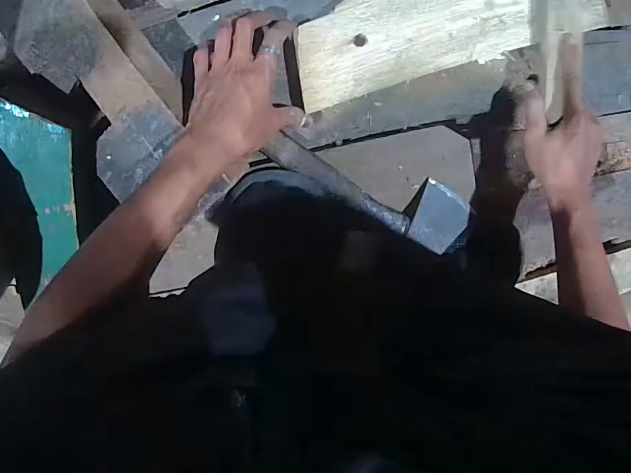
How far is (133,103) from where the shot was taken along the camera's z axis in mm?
387

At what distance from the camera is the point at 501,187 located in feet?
1.616

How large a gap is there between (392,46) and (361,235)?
223 millimetres

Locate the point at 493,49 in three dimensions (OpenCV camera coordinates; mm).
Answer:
(190, -201, 409)

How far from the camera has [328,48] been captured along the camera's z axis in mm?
416

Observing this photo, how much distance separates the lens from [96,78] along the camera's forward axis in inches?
14.90

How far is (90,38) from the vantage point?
1.185 feet

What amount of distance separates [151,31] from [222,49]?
116 millimetres

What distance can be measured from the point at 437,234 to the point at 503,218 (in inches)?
3.35

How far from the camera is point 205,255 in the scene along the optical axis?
1.801ft

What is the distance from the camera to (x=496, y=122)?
480 mm

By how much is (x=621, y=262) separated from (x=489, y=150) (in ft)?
0.963

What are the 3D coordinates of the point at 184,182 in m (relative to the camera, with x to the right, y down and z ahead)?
(-0.110, -0.043, 0.348)

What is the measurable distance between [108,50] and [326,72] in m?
0.228

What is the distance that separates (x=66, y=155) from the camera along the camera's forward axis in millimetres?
375

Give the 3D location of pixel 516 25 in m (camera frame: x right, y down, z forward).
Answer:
(0.213, -0.227, 0.392)

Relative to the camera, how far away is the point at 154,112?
39.0cm

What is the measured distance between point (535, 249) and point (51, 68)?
637mm
